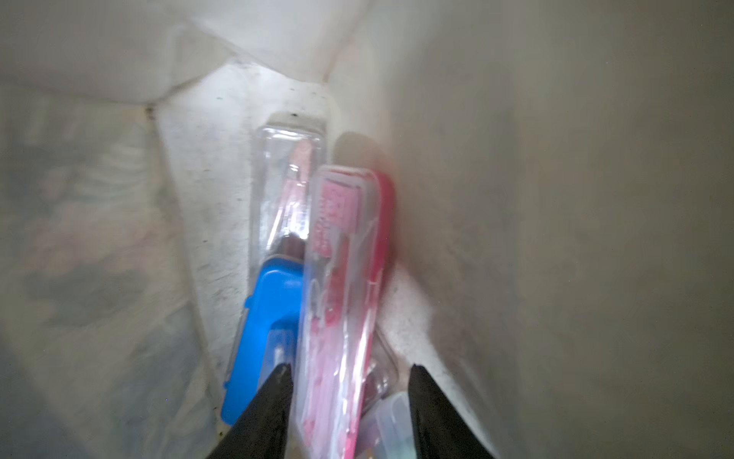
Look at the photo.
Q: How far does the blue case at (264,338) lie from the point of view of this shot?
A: 16.4 centimeters
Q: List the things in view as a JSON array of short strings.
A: ["clear and pink case", "blue plastic item", "small clear case", "pale container or bag", "black gripper fingers"]
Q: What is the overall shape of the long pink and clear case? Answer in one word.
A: Rectangular
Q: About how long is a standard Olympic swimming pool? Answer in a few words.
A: 50 metres
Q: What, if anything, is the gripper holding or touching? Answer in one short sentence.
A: The gripper's fingers are on either side of a long clear and pink case, but it isn't clear whether they are touching it.
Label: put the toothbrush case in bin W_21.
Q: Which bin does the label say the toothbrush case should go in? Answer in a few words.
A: Bin W_21
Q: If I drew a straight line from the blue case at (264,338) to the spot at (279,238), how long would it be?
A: 6.0 centimeters
